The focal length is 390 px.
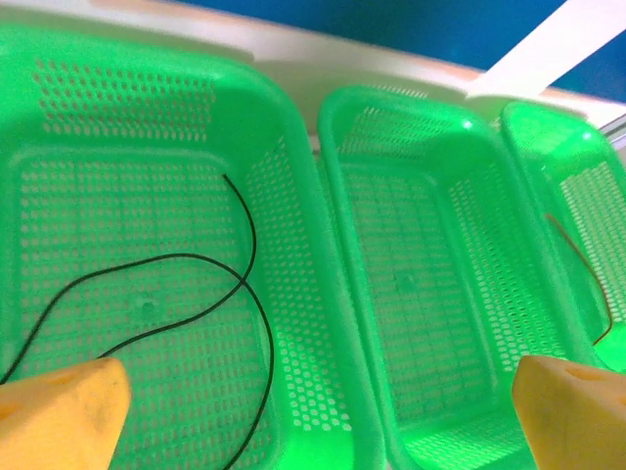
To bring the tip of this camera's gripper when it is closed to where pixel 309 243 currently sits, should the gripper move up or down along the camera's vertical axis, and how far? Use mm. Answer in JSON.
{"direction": "up", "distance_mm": 28}

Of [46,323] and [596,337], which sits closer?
[46,323]

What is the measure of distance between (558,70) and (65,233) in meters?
0.578

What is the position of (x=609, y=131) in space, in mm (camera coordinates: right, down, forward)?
(526, -182, 676)

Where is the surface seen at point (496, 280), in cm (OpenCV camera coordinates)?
(22.1, 5.6, 46.3)

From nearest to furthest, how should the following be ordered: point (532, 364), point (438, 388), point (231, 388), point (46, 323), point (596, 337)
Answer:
point (532, 364) → point (46, 323) → point (231, 388) → point (438, 388) → point (596, 337)

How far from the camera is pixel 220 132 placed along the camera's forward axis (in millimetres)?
370

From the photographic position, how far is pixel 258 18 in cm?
31.5

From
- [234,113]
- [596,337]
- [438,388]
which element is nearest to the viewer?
[234,113]

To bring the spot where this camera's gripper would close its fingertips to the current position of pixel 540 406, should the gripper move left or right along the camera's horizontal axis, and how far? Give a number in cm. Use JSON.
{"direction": "right", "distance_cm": 4.9}

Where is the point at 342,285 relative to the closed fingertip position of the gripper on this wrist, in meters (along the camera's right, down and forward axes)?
(0.021, 0.004, 0.200)

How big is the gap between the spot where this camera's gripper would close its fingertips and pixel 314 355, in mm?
219

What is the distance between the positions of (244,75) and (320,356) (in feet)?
0.792

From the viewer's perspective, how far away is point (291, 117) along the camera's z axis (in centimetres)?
33.7

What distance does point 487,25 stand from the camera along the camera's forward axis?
38.1cm

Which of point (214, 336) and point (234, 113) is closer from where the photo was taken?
point (214, 336)

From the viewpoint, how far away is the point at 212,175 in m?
0.384

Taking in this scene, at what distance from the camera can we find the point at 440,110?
0.439 metres

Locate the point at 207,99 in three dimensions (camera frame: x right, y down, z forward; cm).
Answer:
(-9.3, -11.9, 33.7)

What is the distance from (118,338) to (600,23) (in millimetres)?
571

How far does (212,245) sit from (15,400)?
288mm

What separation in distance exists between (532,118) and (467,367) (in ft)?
1.176

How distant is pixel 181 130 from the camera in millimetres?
361

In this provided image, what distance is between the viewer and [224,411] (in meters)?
0.312

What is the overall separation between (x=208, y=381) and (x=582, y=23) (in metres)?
0.519

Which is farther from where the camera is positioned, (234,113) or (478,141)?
(478,141)

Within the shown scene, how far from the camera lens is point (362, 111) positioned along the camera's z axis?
0.401 m
